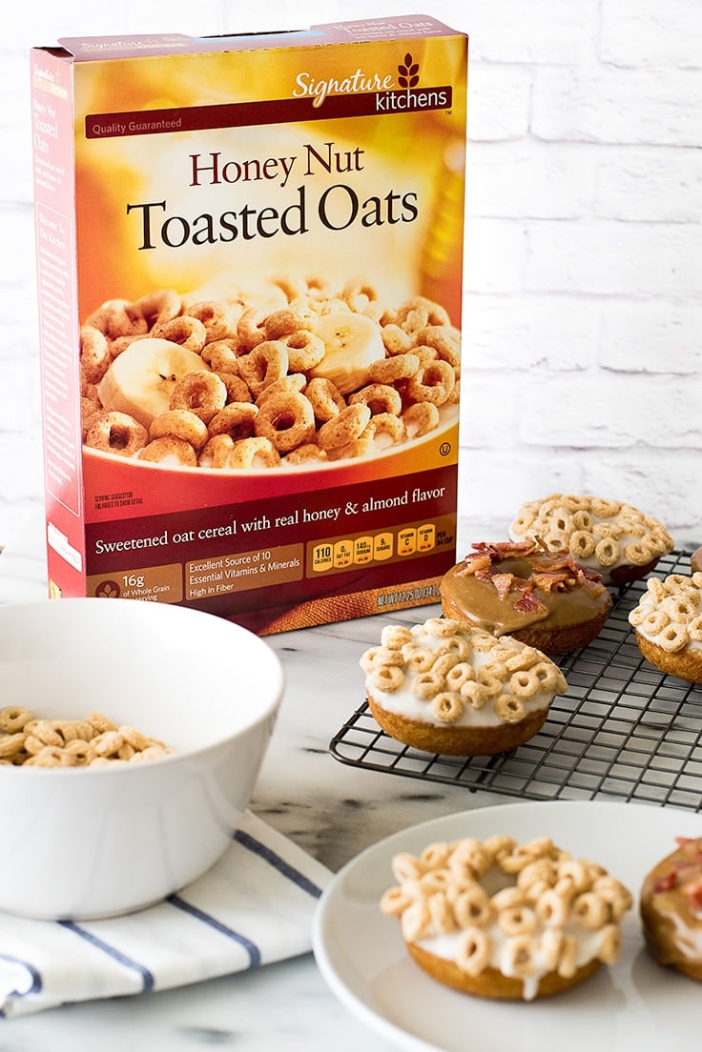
<question>the depth at the bacon topped donut located at (527, 595)?
[A] 90.1 inches
[B] 8.9 inches
[C] 19.3 inches
[D] 41.7 inches</question>
<answer>[D] 41.7 inches</answer>
<question>Camera distance of the cereal box located at (254, 317)?
[A] 42.5 inches
[B] 14.8 inches
[C] 29.9 inches
[D] 21.1 inches</question>
<answer>[A] 42.5 inches</answer>
<question>Estimate depth: the spot at pixel (117, 575).
[A] 19.5 inches
[B] 42.7 inches
[C] 93.6 inches</question>
<answer>[B] 42.7 inches</answer>
<question>Out of the spot at pixel (647, 297) and the spot at pixel (405, 550), which one is the farther away?
[A] the spot at pixel (647, 297)
[B] the spot at pixel (405, 550)</question>
<answer>[A] the spot at pixel (647, 297)</answer>
<question>Please report the distance between the lens and the spot at pixel (113, 249).
[A] 68.1 inches
[B] 40.7 inches</question>
<answer>[B] 40.7 inches</answer>
<question>How far is the cereal box located at (254, 317) located from the bacon topped donut located at (527, 595)?
[A] 7.3 inches
[B] 11.7 inches
[C] 4.6 inches</question>
<answer>[A] 7.3 inches</answer>
